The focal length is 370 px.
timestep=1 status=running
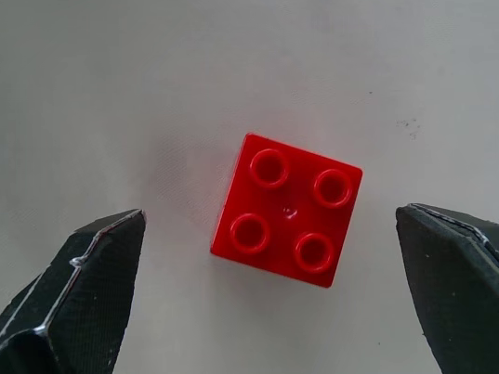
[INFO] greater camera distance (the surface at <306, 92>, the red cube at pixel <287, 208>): The surface at <306, 92>.
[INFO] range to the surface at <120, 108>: 4.5in.
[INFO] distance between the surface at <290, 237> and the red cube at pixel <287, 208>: 0.3in.
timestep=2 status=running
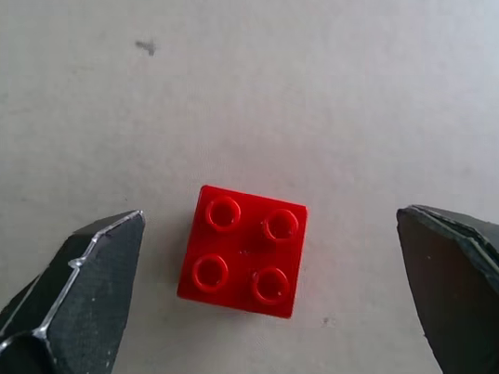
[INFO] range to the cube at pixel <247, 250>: 4.0in.
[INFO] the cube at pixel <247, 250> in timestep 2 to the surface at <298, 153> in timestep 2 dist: 2.2in.
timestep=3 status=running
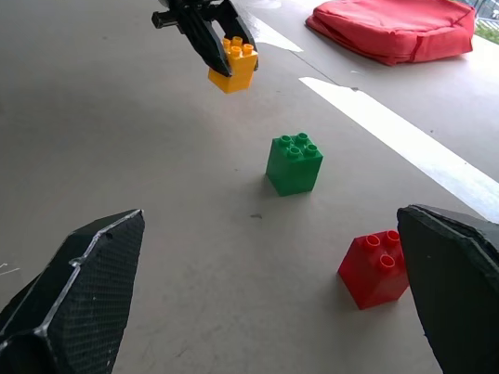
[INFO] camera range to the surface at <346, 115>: 15.8in.
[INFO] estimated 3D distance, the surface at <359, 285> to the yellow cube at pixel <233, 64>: 7.9in.
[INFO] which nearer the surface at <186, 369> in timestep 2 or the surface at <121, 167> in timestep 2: The surface at <186, 369> in timestep 2.
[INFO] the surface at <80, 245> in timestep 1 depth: 2.8in.
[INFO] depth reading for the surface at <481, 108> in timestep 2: 6.3in.
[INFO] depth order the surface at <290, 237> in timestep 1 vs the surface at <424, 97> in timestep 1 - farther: The surface at <424, 97> in timestep 1.
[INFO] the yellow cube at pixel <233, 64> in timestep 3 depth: 12.1in.
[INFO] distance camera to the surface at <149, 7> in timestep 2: 6.0in.
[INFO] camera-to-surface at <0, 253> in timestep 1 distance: 4.2in.
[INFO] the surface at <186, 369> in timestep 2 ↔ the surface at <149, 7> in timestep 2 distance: 5.6in.
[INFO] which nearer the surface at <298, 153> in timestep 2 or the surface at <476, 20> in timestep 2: The surface at <298, 153> in timestep 2.
